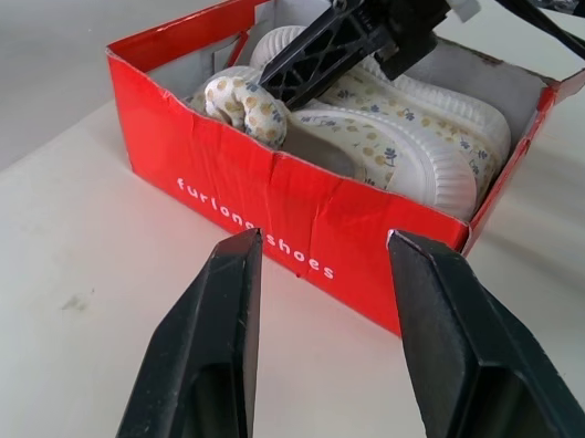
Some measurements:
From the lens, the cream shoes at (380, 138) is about 0.197 m away.
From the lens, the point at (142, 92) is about 0.205 m away.
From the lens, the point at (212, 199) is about 0.221 m away.
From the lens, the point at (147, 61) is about 0.230 m away.
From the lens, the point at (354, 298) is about 0.201 m away.
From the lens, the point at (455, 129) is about 0.232 m away.
